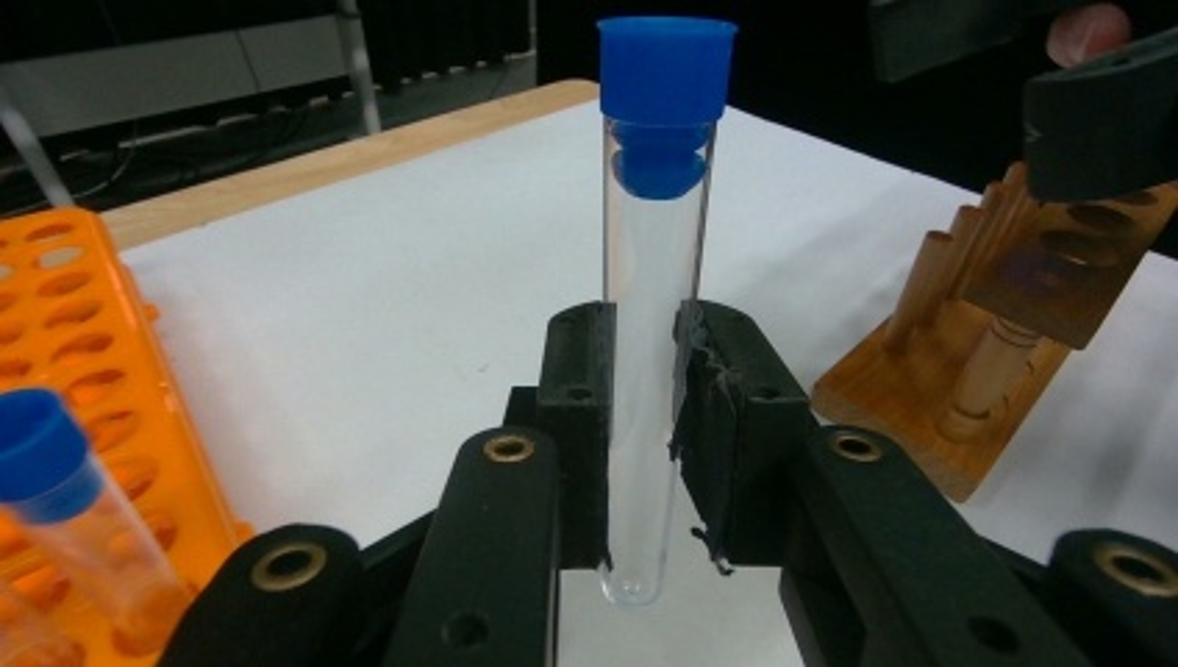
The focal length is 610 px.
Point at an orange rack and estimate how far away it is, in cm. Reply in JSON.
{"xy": [79, 346], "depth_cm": 20.3}
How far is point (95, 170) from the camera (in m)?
1.607
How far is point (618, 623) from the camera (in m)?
0.185
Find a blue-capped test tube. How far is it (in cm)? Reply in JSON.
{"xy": [70, 507], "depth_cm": 10.2}
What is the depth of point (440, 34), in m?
2.204
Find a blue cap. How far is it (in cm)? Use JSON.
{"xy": [665, 51], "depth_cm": 5.8}
